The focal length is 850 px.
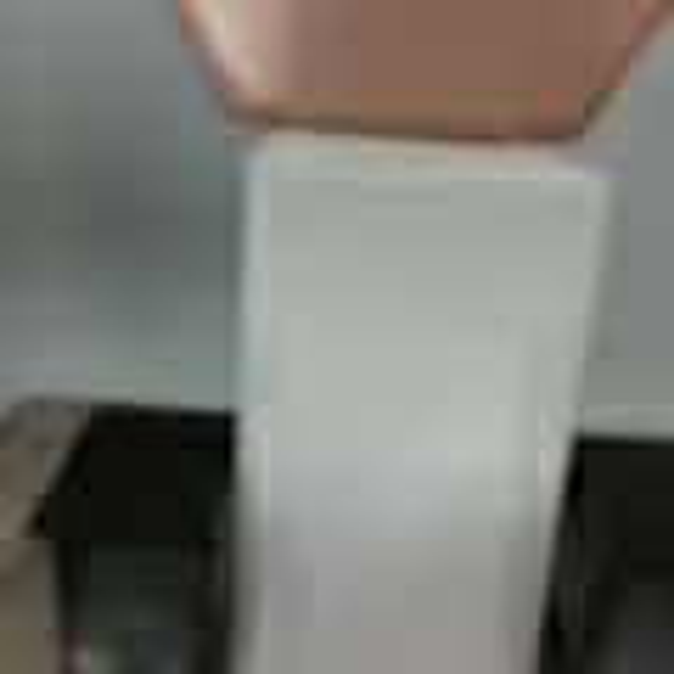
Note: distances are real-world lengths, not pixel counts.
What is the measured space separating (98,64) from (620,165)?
0.349ft

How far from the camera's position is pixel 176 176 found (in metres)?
0.175

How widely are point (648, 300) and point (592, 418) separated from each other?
0.030 metres

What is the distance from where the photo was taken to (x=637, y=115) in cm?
17.5

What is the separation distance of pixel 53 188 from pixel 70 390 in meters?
0.046

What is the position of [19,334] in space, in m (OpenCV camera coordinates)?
(-0.075, -0.006, 0.188)

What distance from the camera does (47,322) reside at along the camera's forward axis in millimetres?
187

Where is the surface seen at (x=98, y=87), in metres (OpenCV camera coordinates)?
(-0.052, -0.054, 0.167)

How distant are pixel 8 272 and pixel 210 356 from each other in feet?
0.149

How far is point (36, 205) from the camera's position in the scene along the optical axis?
0.176 m

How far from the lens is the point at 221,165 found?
0.570ft

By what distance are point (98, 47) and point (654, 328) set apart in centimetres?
13.1

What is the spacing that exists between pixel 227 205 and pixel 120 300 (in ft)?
0.106

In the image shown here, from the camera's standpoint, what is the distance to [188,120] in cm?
17.1

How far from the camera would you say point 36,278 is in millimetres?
182

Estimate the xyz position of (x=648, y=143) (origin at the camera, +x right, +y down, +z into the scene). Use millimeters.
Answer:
(58, -45, 177)

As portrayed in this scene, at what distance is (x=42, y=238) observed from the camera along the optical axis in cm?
17.9

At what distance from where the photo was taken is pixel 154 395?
0.196 meters
